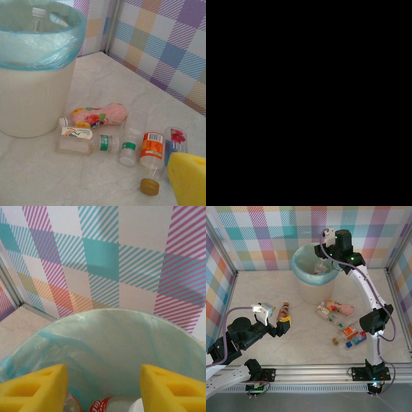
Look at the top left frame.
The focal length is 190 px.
What two moves in the plane perpendicular to the gripper's axis would put the TCP in line with the loose brown cap at (149, 186), in centimeters?
Right: 15.3 centimetres, then down: 29.3 centimetres

Compute the distance along the gripper's forward axis from the finger tips to the loose brown cap at (149, 186). Give it in centimeters.
About 20.7 centimetres

Sideways adjustment for the orange-labelled bottle at (151, 147), in centimeters?
Right: 17.8 centimetres

How far does the pink bottle at (101, 115) sit from the gripper fingertips, in centimeters?
About 44.6 centimetres

